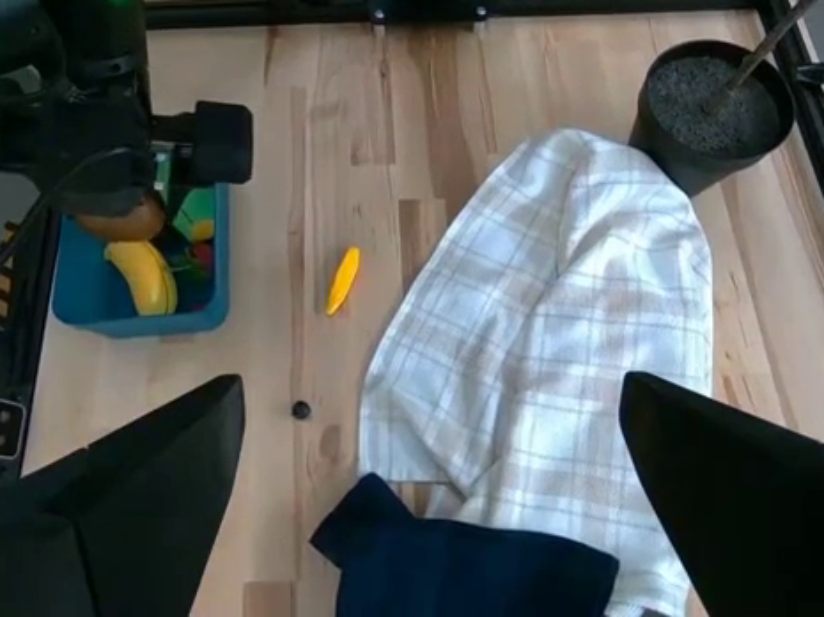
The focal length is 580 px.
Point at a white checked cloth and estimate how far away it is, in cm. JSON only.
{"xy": [557, 300], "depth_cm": 48.9}
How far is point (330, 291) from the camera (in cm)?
51.1
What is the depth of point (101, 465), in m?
0.068
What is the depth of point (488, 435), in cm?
45.7
